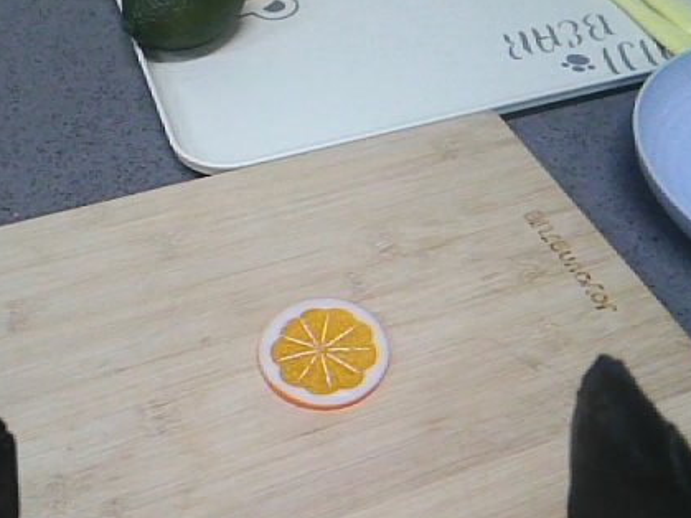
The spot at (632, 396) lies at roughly 9 centimetres from the camera.
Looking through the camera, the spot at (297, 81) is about 51 centimetres away.
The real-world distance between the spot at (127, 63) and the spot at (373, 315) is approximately 27 centimetres.
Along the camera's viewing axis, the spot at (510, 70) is 53 centimetres out.
